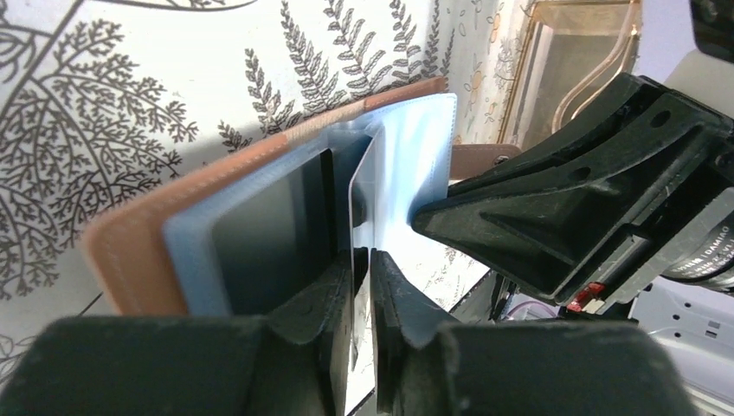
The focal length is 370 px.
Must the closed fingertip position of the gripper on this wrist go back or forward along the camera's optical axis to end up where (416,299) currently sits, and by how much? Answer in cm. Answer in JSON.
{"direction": "back", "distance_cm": 5.7}

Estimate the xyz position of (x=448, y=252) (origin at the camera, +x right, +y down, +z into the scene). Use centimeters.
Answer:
(6.1, 3.1, 28.5)

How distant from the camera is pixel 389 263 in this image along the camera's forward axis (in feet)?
0.404

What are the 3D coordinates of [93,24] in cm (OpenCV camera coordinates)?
(-5.3, -3.6, 7.1)

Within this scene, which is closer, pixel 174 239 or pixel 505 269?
pixel 174 239

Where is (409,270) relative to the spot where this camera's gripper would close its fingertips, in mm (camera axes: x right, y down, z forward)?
(28, 18, 85)

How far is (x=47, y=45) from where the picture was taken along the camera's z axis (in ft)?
0.220

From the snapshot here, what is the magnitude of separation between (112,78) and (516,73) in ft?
0.910

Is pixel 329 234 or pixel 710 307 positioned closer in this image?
pixel 329 234

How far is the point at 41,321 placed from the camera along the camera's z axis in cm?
8.0

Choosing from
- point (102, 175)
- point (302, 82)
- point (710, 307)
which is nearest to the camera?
point (102, 175)

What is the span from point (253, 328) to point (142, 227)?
6.4cm

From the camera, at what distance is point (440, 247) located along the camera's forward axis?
0.265 m

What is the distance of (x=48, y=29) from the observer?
0.067 meters

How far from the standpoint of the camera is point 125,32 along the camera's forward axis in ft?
0.249

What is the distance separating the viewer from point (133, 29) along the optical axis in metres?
0.077

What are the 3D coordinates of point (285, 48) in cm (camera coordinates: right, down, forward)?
(-2.4, -4.8, 10.8)

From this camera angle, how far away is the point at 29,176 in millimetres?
71

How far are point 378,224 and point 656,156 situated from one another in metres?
0.115

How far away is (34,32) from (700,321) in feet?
1.780

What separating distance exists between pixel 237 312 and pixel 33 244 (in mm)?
51

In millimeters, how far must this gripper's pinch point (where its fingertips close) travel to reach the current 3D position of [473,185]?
74

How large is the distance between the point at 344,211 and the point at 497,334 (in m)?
0.114

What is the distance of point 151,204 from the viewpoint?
3.34 inches

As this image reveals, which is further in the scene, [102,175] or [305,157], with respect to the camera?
[305,157]

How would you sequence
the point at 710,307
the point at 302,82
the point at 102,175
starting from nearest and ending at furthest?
the point at 102,175 → the point at 302,82 → the point at 710,307

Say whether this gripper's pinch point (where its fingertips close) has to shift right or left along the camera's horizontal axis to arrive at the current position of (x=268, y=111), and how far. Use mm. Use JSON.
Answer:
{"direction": "left", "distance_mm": 28}
